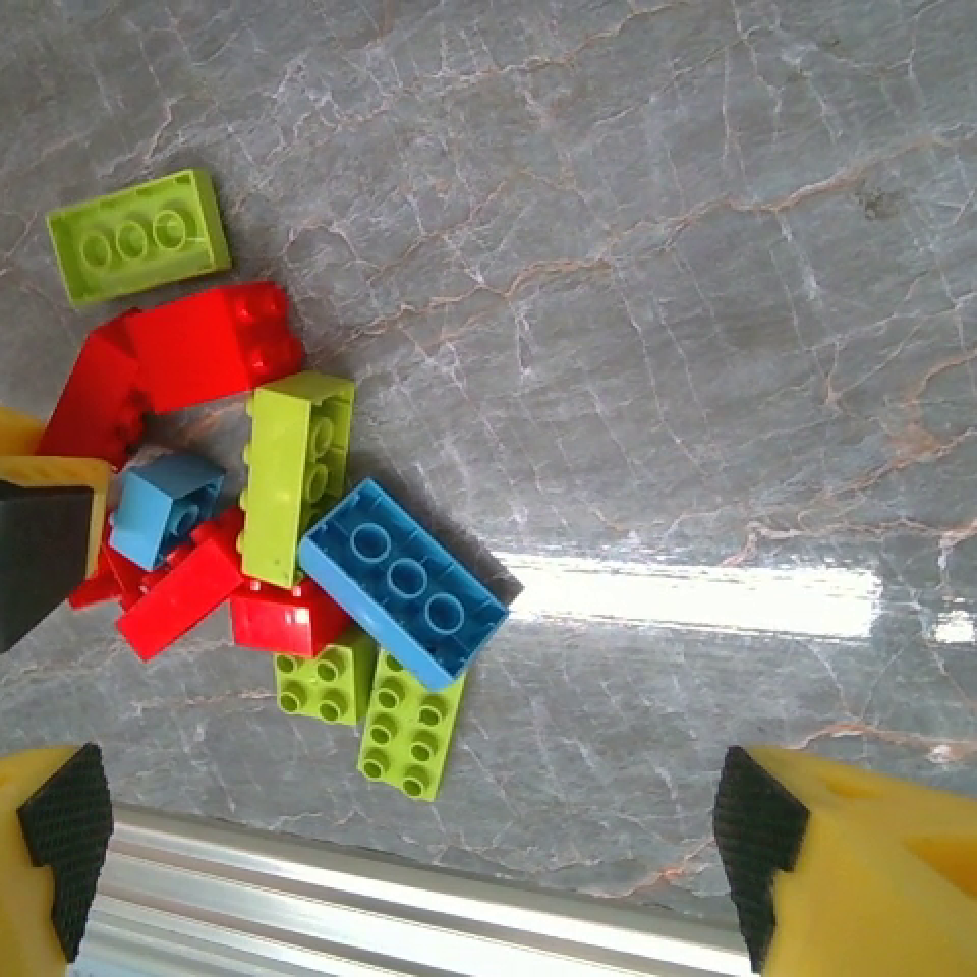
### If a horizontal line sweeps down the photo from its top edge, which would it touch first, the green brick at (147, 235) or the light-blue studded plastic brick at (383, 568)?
the green brick

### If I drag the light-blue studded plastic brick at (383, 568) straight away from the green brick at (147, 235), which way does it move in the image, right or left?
right

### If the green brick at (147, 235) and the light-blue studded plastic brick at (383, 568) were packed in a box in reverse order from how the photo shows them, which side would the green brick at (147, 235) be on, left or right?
right

